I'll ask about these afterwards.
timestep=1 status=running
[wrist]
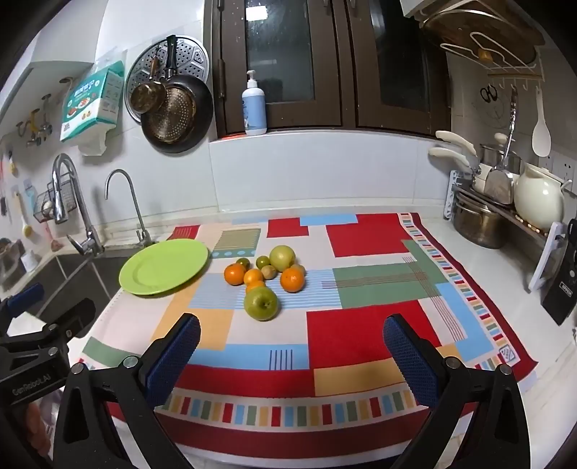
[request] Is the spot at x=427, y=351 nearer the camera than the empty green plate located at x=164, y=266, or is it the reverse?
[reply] the spot at x=427, y=351
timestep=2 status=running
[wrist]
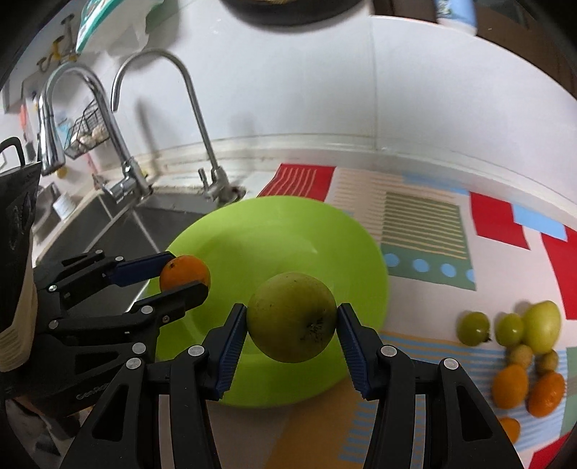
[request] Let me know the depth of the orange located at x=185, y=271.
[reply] 14.7 centimeters
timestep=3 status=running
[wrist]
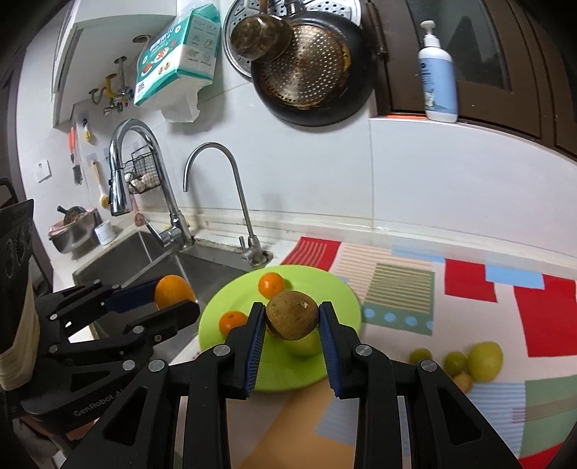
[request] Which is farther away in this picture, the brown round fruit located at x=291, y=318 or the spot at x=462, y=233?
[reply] the spot at x=462, y=233
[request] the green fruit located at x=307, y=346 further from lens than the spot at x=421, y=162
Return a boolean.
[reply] false
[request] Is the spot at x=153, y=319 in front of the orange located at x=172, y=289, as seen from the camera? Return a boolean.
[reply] true
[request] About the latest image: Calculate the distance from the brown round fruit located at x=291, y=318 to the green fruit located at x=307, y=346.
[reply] 13.7 centimeters
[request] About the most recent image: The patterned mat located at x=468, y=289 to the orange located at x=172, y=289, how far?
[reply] 39.9 centimeters
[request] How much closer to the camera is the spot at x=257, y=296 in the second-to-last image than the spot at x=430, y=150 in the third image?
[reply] 17.4 centimeters
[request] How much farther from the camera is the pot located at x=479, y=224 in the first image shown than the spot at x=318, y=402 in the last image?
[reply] 24.5 centimeters
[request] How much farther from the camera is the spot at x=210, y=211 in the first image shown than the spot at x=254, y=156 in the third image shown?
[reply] 17.2 centimeters
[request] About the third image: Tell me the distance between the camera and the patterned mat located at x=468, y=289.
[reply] 27.4 centimeters
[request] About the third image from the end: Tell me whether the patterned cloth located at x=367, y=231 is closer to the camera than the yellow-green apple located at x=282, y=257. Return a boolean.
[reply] false
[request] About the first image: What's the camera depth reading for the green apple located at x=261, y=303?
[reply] 29.9 centimeters
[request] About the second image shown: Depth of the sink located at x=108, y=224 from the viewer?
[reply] 40.1 centimeters
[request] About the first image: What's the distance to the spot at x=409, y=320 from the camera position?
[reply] 28.9 centimeters
